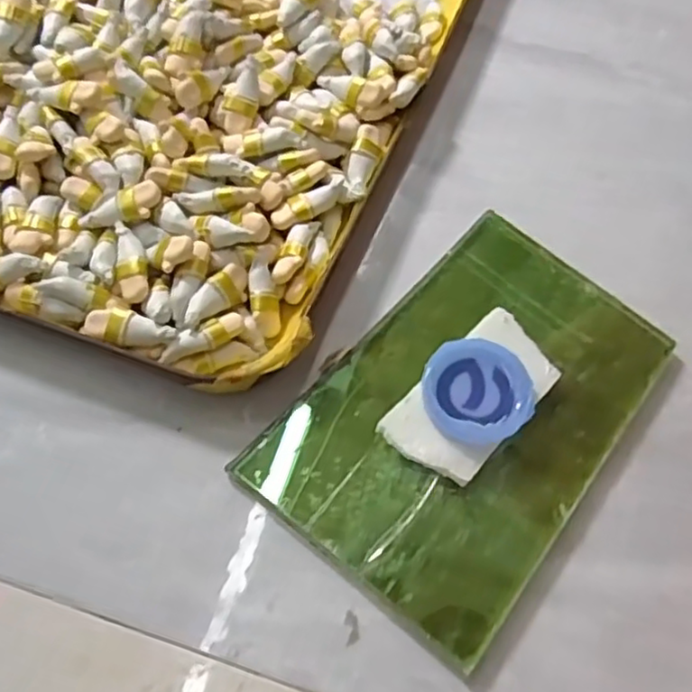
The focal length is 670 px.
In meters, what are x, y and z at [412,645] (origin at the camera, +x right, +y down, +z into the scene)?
(0.015, 0.065, 0.145)

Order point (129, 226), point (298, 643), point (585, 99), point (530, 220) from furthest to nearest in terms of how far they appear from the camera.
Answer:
point (585, 99) → point (530, 220) → point (129, 226) → point (298, 643)

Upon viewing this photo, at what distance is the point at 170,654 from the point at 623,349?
5.26 inches

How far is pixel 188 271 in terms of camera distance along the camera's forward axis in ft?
0.550

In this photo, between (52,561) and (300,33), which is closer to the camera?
(52,561)

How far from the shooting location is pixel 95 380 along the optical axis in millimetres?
170

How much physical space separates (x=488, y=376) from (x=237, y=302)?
6.6 centimetres

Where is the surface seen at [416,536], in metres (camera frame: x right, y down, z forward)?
(0.016, 0.043, 0.152)

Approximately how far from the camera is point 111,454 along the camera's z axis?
162 millimetres

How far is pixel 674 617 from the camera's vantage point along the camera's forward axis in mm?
150

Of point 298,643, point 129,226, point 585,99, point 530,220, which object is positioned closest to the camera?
point 298,643

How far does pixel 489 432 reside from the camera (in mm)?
157

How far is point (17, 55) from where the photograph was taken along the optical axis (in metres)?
0.200

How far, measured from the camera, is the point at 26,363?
17.2 cm

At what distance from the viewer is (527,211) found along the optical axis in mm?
204

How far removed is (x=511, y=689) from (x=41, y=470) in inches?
4.62

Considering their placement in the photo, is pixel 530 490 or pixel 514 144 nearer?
pixel 530 490

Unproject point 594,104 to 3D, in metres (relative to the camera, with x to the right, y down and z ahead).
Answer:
(0.084, -0.082, 0.226)

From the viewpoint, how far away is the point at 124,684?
0.140m

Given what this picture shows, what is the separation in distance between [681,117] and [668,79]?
0.020m

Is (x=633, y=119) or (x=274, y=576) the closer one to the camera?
(x=274, y=576)

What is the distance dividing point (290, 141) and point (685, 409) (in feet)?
0.420
